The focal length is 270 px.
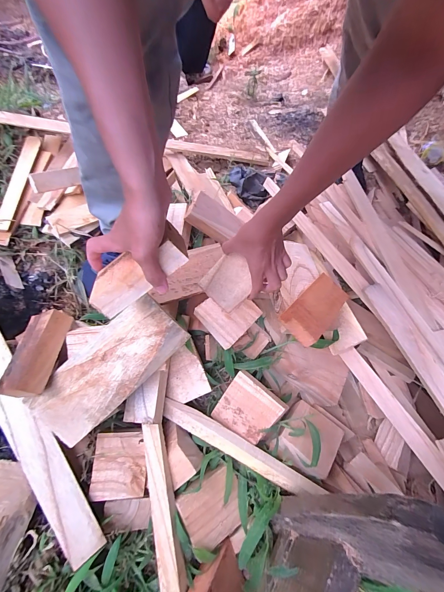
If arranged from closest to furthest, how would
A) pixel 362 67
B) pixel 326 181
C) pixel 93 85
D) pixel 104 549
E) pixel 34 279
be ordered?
pixel 93 85, pixel 362 67, pixel 326 181, pixel 104 549, pixel 34 279

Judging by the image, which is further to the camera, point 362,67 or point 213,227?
point 213,227

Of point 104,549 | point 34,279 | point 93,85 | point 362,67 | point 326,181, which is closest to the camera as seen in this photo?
point 93,85

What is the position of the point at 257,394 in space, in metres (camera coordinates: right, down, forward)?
(0.072, 0.202, 0.560)

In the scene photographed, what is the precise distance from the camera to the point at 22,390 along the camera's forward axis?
1.344 feet

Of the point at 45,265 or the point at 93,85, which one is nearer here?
the point at 93,85

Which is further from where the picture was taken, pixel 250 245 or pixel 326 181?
pixel 250 245

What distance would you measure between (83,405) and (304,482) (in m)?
0.423

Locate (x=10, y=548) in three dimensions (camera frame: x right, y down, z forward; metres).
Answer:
(-0.321, 0.382, 0.415)

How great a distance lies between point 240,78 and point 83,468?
1.818 meters

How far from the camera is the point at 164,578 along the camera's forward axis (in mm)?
432

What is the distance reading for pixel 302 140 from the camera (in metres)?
1.091

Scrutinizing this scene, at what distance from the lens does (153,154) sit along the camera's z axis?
0.295 metres

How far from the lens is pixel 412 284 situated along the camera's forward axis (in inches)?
24.01

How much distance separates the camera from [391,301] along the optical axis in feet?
1.797

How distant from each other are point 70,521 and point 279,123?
1365 millimetres

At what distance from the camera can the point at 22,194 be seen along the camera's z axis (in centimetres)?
68.5

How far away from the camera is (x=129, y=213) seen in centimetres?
31.3

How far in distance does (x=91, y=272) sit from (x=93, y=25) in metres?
0.474

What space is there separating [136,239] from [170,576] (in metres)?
0.521

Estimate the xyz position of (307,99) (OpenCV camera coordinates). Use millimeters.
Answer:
(390, -895, 1245)

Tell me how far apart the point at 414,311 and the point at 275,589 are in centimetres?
53.6

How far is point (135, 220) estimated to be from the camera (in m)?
0.311
